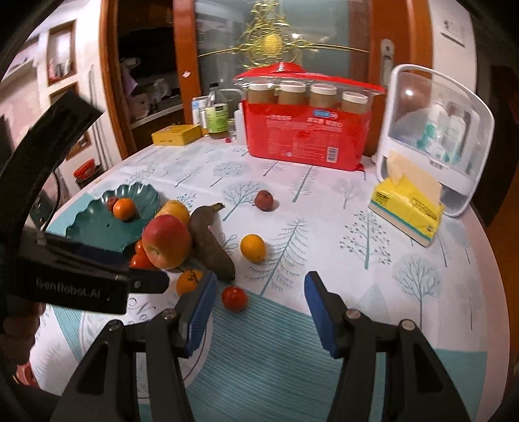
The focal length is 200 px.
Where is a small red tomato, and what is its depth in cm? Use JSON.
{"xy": [235, 299], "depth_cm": 19.2}
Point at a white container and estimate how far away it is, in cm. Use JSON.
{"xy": [406, 91], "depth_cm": 24.6}
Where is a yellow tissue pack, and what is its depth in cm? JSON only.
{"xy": [177, 135], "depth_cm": 58.2}
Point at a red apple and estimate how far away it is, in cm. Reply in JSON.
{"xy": [166, 238], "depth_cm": 21.0}
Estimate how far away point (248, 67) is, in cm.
52.0
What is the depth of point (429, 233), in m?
0.23
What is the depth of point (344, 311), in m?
0.08
